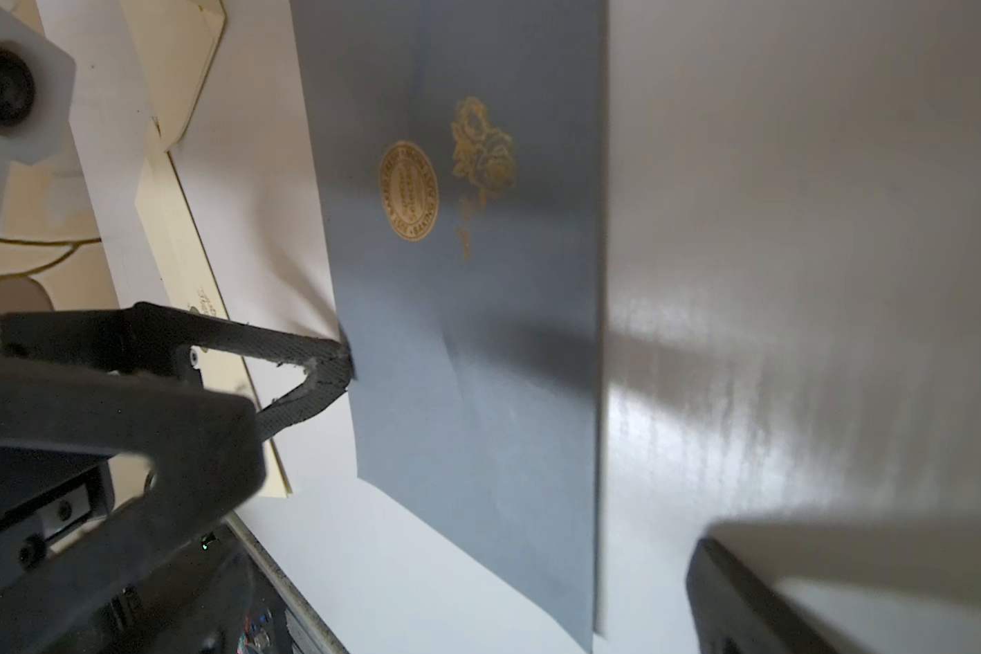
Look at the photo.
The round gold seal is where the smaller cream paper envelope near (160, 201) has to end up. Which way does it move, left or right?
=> right
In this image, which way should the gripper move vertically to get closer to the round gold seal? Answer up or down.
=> up
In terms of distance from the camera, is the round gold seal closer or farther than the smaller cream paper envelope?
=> closer
